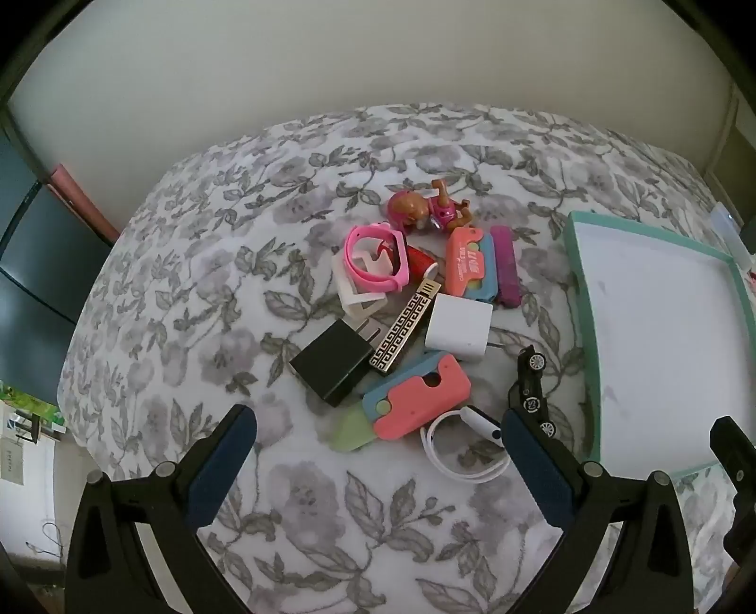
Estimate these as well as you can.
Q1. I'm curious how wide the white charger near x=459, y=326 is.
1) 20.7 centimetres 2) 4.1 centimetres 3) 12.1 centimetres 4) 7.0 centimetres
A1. 2

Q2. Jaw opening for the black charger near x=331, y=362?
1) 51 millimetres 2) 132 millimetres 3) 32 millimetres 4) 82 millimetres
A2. 1

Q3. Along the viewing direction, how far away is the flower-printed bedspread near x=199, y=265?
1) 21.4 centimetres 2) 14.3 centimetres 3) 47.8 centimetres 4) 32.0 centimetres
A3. 4

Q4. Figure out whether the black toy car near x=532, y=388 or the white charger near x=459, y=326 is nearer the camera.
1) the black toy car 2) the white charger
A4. 1

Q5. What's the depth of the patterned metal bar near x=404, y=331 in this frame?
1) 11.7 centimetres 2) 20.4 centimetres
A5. 2

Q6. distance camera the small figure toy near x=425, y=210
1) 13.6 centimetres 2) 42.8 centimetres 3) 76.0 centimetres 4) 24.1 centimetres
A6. 4

